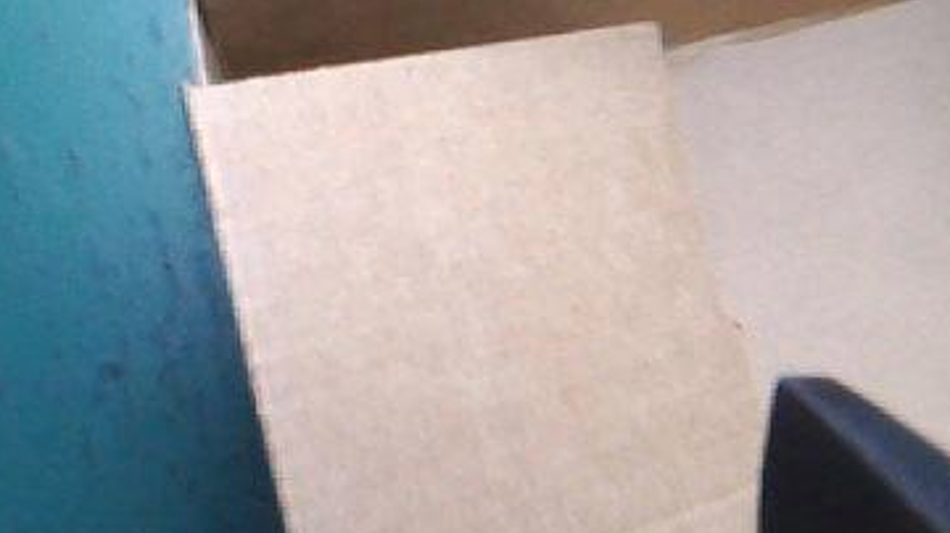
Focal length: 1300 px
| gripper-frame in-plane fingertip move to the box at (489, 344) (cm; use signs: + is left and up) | (-2.4, -3.9) |
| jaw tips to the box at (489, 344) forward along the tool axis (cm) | 9.6 |
